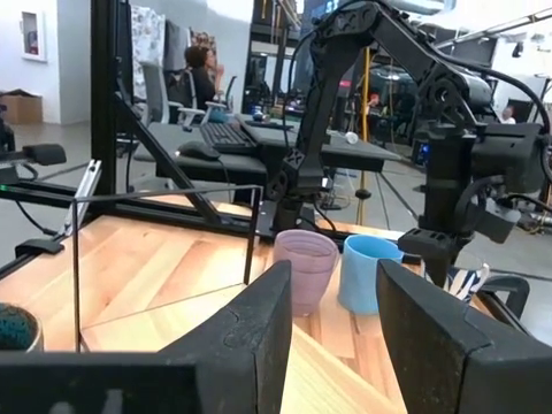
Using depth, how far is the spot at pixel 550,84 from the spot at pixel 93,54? Somewhere around 5.4 m.
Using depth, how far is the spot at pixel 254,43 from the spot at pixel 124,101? Somewhere around 4.4 m.
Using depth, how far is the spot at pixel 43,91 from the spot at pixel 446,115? Somewhere around 5.4 m.
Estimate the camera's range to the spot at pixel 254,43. The depth is 4.6 m.
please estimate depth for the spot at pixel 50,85 Close to 4.7 m.
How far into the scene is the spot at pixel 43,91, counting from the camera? Roughly 4.7 m.
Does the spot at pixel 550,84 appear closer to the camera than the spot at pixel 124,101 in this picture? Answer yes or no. No.
